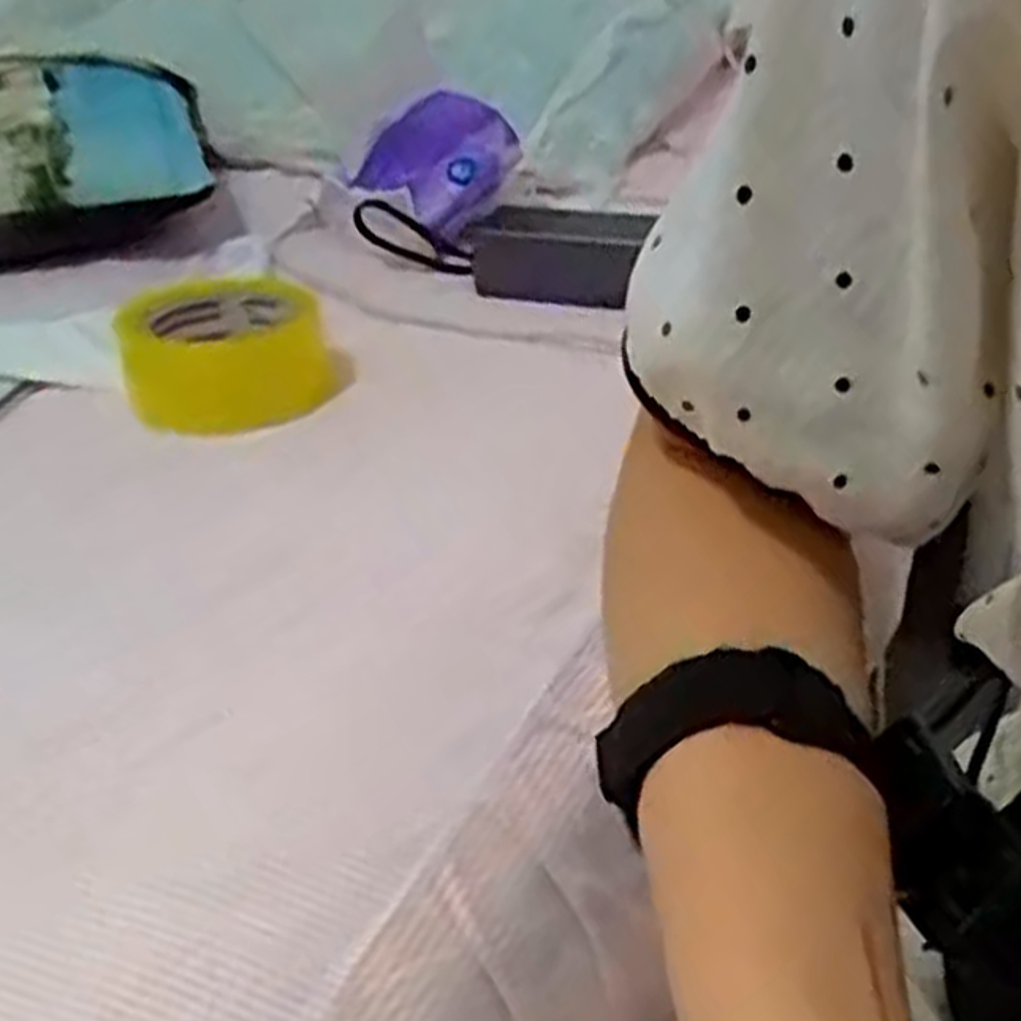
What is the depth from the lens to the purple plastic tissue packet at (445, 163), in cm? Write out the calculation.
Edges: (484, 101), (417, 220)
Real size across the line of sight ≈ 9.6 cm
Size in the image = √((484 - 417)² + (220 - 101)²) = 137 px
Focal length ≈ 1210 px
Depth = focal length · real size / size in the image = 1210 · 9.6 / 137 = 84.8 cm
